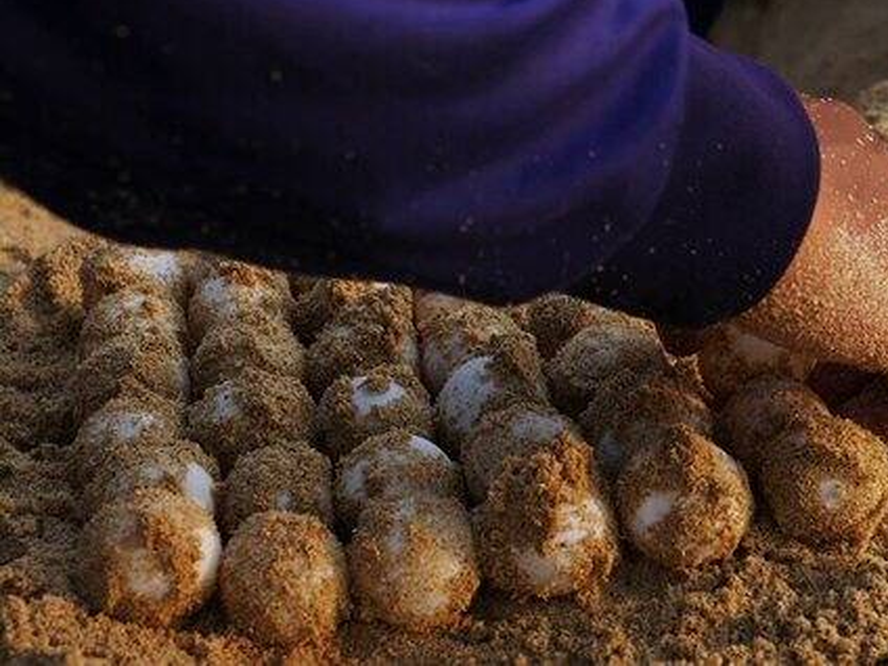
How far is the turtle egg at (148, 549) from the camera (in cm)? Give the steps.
Edges: (75, 556), (220, 555)
True size ≈ 4.5 cm
Size in pixels = √((220 - 75)² + (556 - 555)²) = 145 px
Focal length ≈ 2250 px
Distance from the camera = focal length · true size / size in pixels = 2250 · 4.5 / 145 = 69.8 cm
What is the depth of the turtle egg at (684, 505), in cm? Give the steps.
Edges: (683, 424), (683, 570)
True size ≈ 4.7 cm
Size in pixels = 570 - 424 = 146 px
Distance from the camera = focal length · true size / size in pixels = 2250 · 4.7 / 146 = 72.4 cm
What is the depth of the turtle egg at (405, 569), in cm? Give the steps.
Edges: (415, 492), (415, 631)
True size ≈ 4.4 cm
Size in pixels = 631 - 492 = 139 px
Distance from the camera = focal length · true size / size in pixels = 2250 · 4.4 / 139 = 71.2 cm
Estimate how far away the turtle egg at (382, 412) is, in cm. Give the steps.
Edges: (317, 423), (428, 396)
True size ≈ 4.0 cm
Size in pixels = √((428 - 317)² + (423 - 396)²) = 114 px
Distance from the camera = focal length · true size / size in pixels = 2250 · 4.0 / 114 = 78.9 cm
